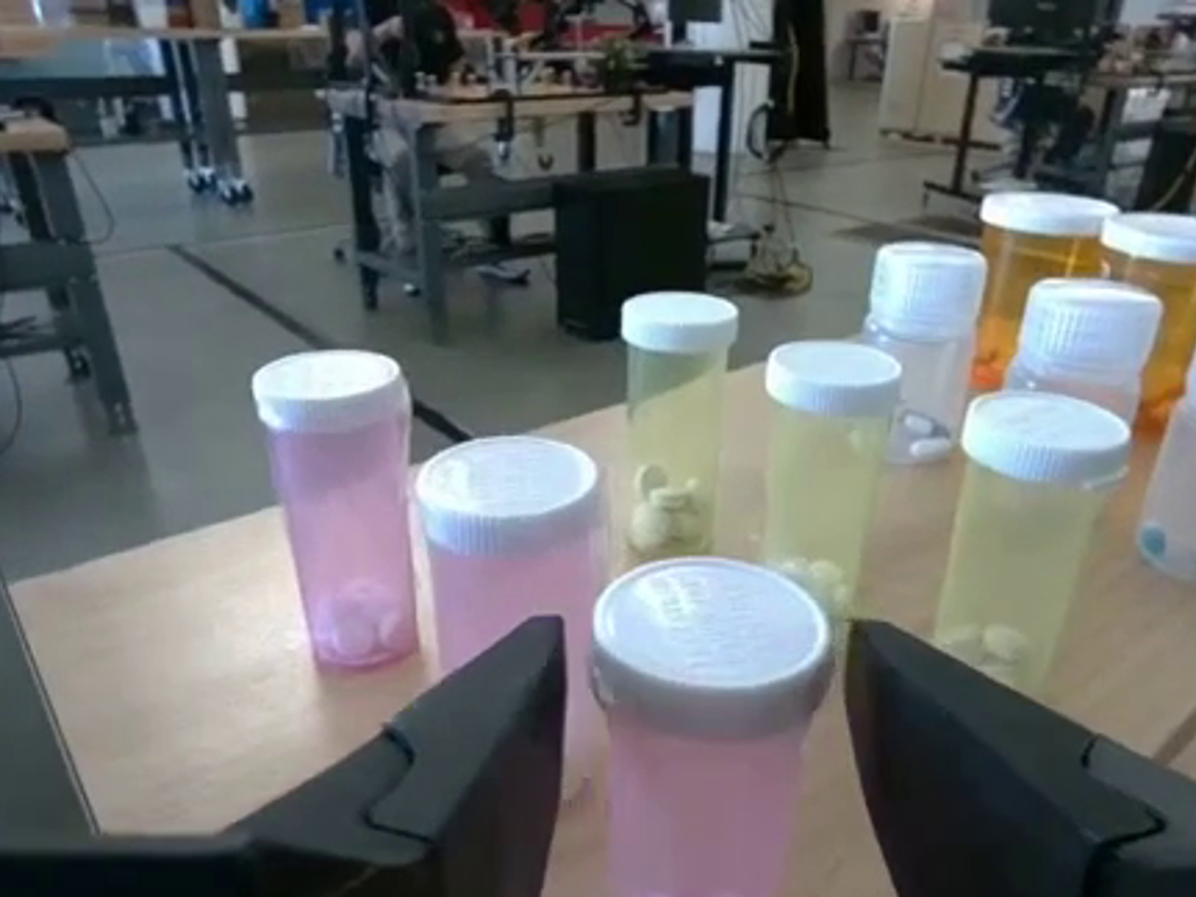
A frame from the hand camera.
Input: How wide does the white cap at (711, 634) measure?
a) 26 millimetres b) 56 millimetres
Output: a
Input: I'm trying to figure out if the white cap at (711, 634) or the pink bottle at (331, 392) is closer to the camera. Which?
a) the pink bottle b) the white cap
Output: b
